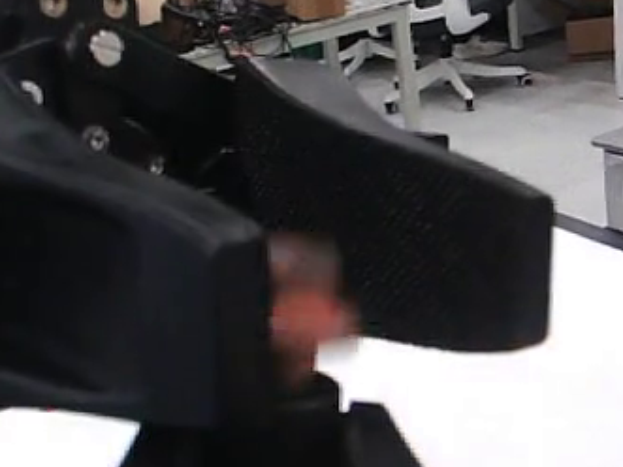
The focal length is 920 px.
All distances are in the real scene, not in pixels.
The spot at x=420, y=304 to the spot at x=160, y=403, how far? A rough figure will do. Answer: about 5 centimeters
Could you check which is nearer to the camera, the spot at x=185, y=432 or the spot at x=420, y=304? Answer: the spot at x=185, y=432
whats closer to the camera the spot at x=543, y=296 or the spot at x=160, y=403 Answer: the spot at x=160, y=403
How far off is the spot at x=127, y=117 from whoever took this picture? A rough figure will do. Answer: about 16 centimeters
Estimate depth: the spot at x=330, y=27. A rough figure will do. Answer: about 267 centimeters
